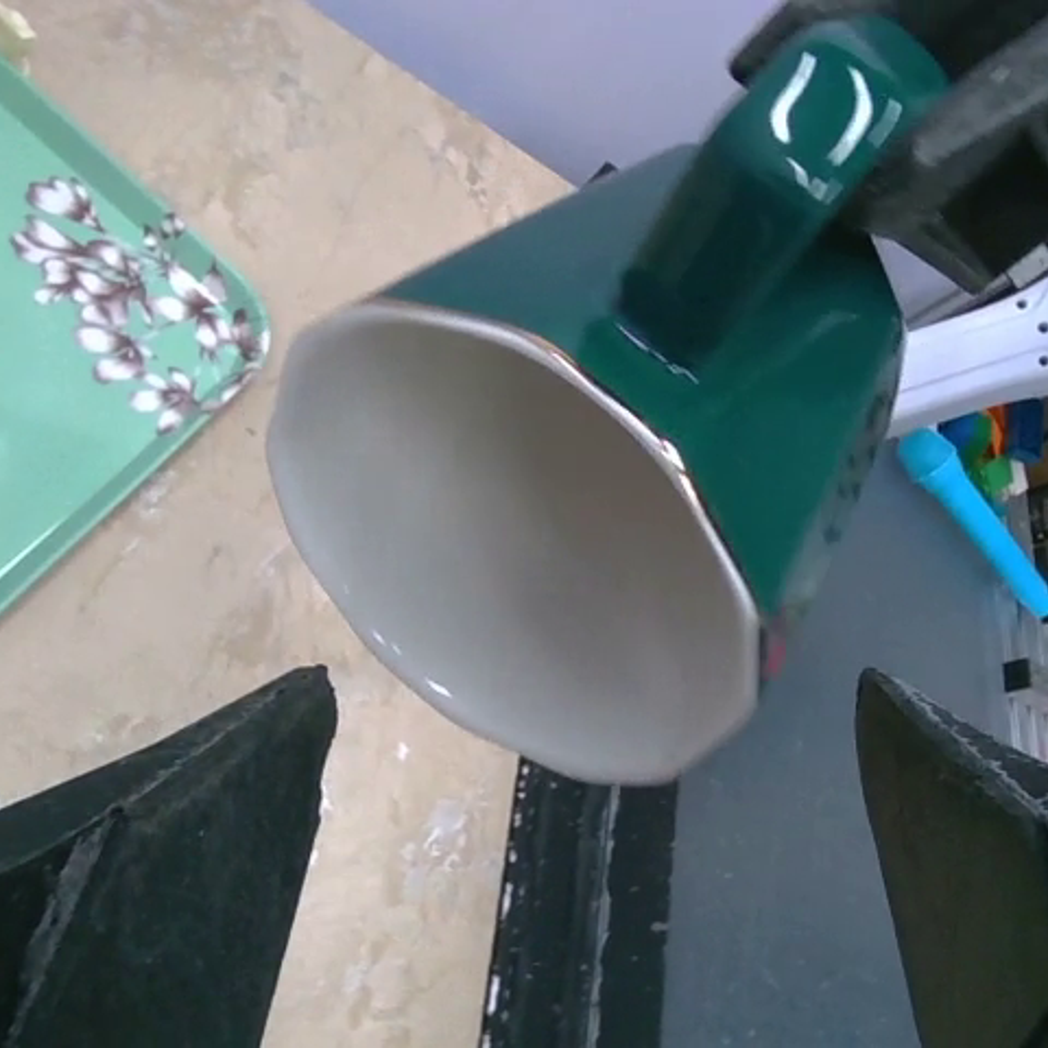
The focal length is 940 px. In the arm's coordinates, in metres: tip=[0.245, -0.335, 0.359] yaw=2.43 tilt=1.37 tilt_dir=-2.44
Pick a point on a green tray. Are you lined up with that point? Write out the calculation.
Green tray: pixel (20, 359)
Where the gripper would land if lowered vertically: (592, 686)
Gap right in the image ≈ -0.098 m
Gap up in the image ≈ 0.221 m
Image right, in the arm's axes = (cos(yaw), sin(yaw)) = (cos(2.43), sin(2.43)) = (-0.757, 0.653)
Image up, in the arm's axes = (-sin(yaw), cos(yaw)) = (-0.653, -0.757)
Move = gap right × image right + gap up × image up = -0.098 × (-0.757, 0.653) + 0.221 × (-0.653, -0.757) = (-0.070, -0.231) m
Target = tip + move = (0.245, -0.335) + (-0.070, -0.231) = (0.175, -0.566) m
Distance to move = √((-0.070)² + (-0.231)²) = 0.241 m
Lined up (within 0.02 m)? 0.241 ≥ 0.02, so no
